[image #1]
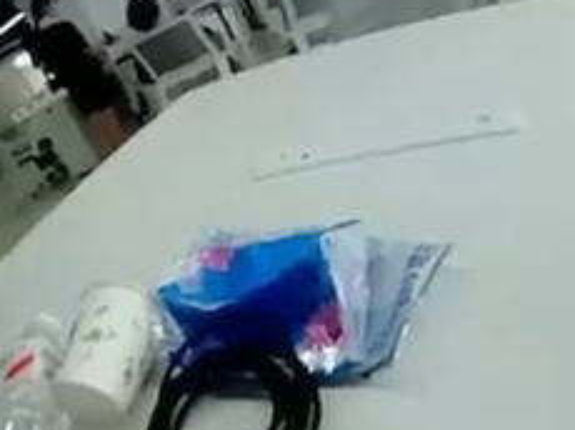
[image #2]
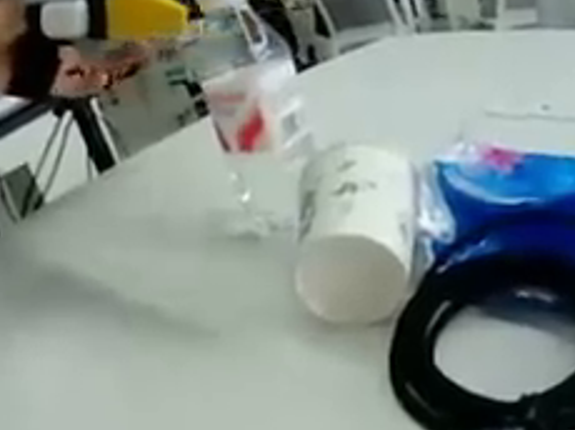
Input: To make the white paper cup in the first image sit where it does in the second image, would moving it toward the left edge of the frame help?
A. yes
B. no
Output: B.
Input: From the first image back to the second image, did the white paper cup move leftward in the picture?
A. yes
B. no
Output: B.
